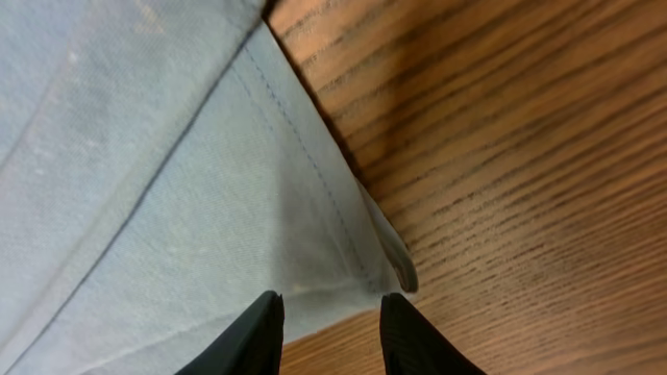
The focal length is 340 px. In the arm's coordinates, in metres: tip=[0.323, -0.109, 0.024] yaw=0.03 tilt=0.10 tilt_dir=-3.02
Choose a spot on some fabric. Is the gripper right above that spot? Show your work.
Fabric: at (181, 199)
Going straight down, the gripper lands at: (338, 246)
Gap right in the picture ≈ -0.059 m
Gap up in the picture ≈ 0.015 m
Picture right, in the arm's axes = (cos(yaw), sin(yaw)) = (cos(0.03), sin(0.03)) = (1.000, 0.030)
Picture up, in the arm's axes = (-sin(yaw), cos(yaw)) = (-0.030, 1.000)
Move = gap right * picture right + gap up * picture up = -0.059 * (1.000, 0.030) + 0.015 * (-0.030, 1.000) = (-0.059, 0.013) m
New position = tip + move = (0.323, -0.109) + (-0.059, 0.013) = (0.264, -0.096) m
Distance to move = sqrt((-0.059)^2 + 0.013^2) = 0.060 m
Lined up (within 0.02 m)? 0.060 >= 0.02, so no
